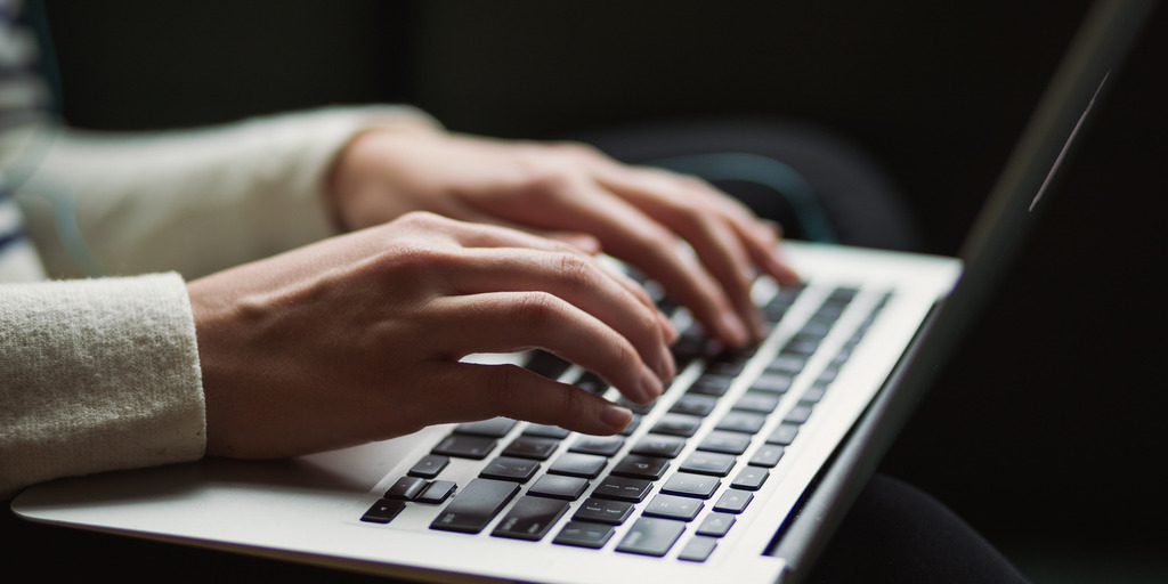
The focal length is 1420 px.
point-to-point distance the laptop keyboard near (x=646, y=454)–the point at (x=368, y=183) = 26.1 centimetres.
the point at (x=368, y=183) or the laptop keyboard near (x=646, y=454) farther away = The point at (x=368, y=183).
estimated depth of the shift key near (x=476, y=505) = 46.2 centimetres.
camera-to-point at (x=992, y=248) distance = 47.0 centimetres.
the point at (x=364, y=331) depth = 49.1 centimetres.
the shift key near (x=476, y=505) ↔ the point at (x=364, y=331) distance = 7.5 centimetres.
